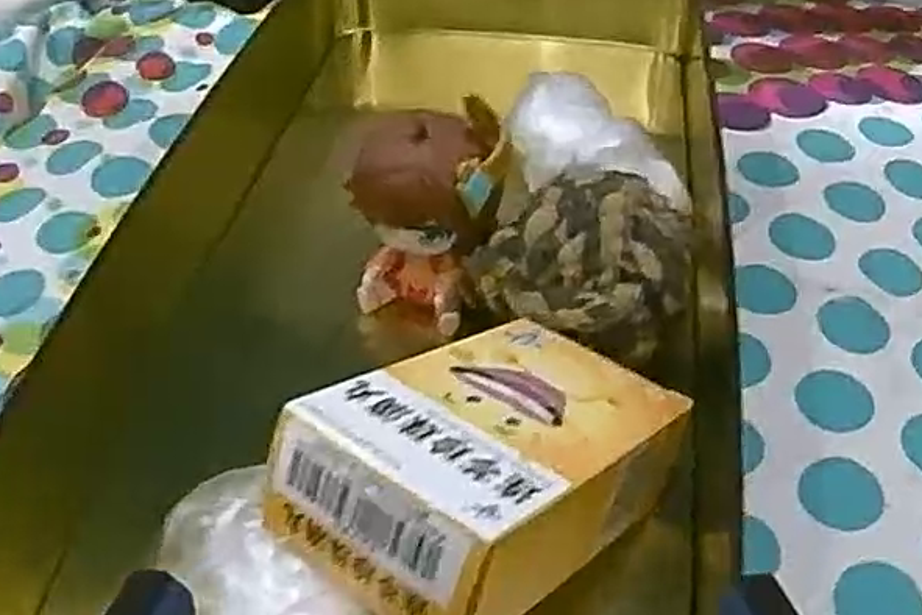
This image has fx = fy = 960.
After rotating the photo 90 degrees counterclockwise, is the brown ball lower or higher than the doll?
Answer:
Higher.
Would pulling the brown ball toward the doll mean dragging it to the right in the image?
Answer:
No.
